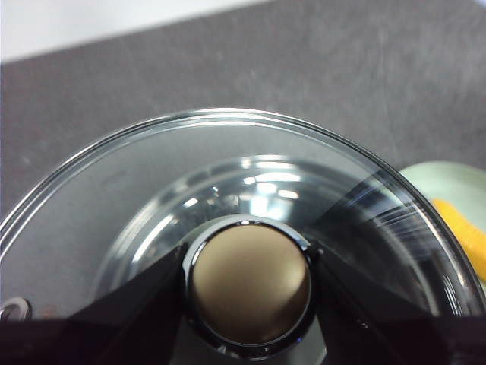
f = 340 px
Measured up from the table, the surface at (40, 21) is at 2.1 inches.
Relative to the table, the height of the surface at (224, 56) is 0.0 inches.
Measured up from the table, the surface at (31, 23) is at 2.1 inches.
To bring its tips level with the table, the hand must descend 9.4 inches.
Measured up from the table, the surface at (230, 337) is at 10.1 inches.
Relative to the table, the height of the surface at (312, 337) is 8.8 inches.
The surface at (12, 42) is 1.2 inches above the table.
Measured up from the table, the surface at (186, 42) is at 0.0 inches.
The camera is 14.3 inches above the table.
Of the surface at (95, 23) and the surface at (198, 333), the surface at (198, 333) is higher.
